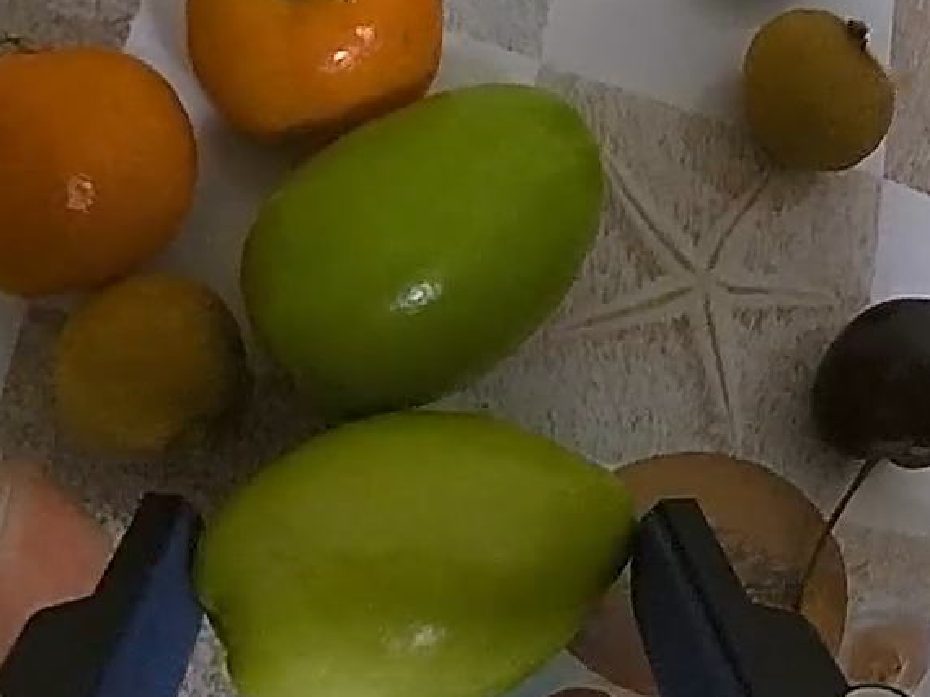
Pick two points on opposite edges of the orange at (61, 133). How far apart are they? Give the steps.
Real span ~ 3.1 cm
Edges: (61, 48), (61, 291)
Span in the image = 291 - 48 = 243 px
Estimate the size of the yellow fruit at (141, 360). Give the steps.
Real span ~ 2.1 cm
Edges: (105, 289), (179, 436)
Span in the image = sqrt((179 - 105)**2 + (436 - 289)**2) = 165 px
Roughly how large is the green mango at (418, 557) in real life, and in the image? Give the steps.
Real span ~ 4.8 cm
Edges: (230, 673), (582, 458)
Span in the image = sqrt((582 - 230)**2 + (673 - 458)**2) = 412 px
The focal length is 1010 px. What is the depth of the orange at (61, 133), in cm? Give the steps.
Distance = focal length * real span / span in the image = 1010 * 3.1 / 243 = 12.9 cm
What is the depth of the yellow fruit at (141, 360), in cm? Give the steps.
Distance = focal length * real span / span in the image = 1010 * 2.1 / 165 = 12.9 cm
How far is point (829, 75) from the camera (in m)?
0.146
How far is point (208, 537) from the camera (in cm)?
11.1
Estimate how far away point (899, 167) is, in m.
0.168
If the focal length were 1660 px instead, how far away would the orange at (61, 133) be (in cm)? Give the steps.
Distance = focal length * real span / span in the image = 1660 * 3.1 / 243 = 21.2 cm
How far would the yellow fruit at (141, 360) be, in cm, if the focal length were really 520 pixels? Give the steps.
Distance = focal length * real span / span in the image = 520 * 2.1 / 165 = 6.6 cm
